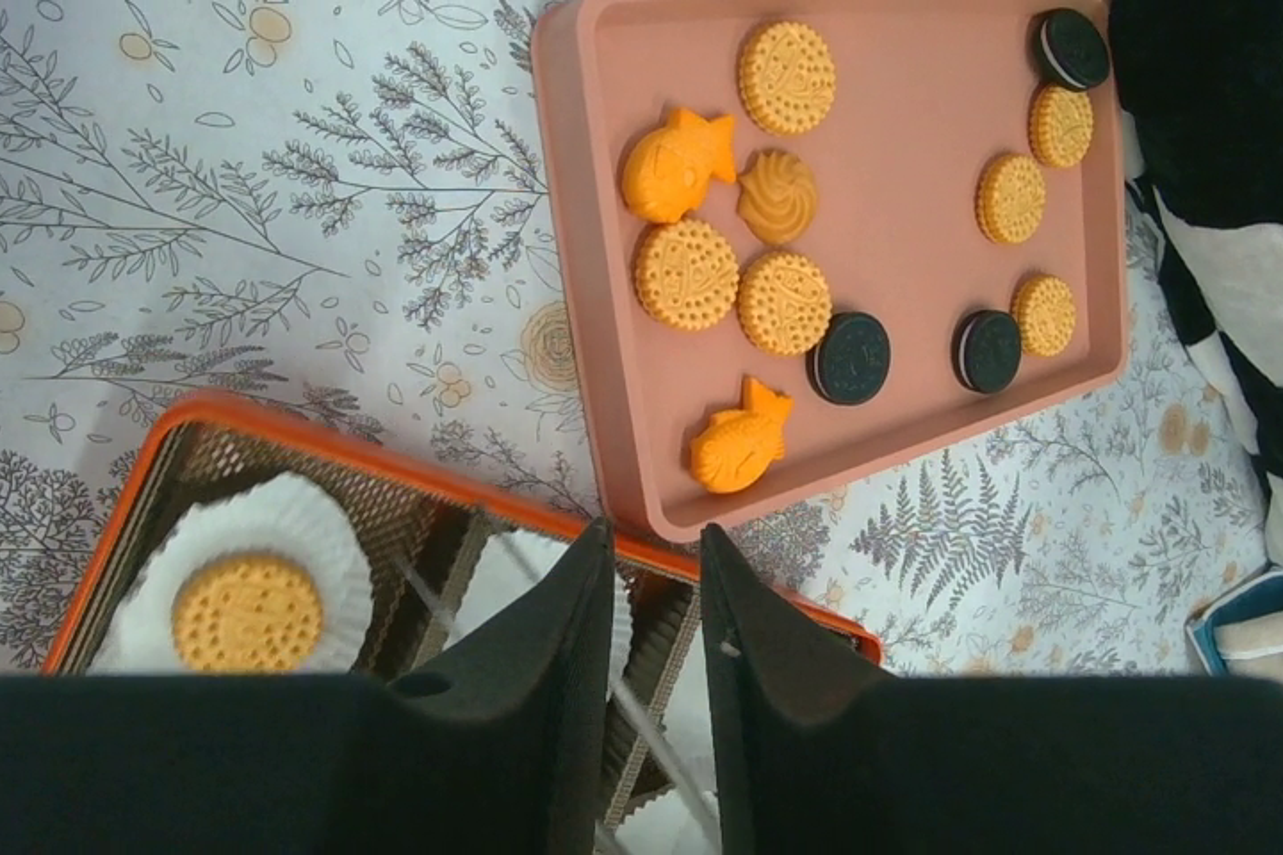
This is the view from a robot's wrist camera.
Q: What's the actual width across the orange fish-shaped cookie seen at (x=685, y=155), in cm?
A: approx. 3 centimeters
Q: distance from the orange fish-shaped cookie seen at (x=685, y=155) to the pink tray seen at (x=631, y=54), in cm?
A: approx. 5 centimeters
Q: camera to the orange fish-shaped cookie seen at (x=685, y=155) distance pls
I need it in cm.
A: approx. 31 centimeters
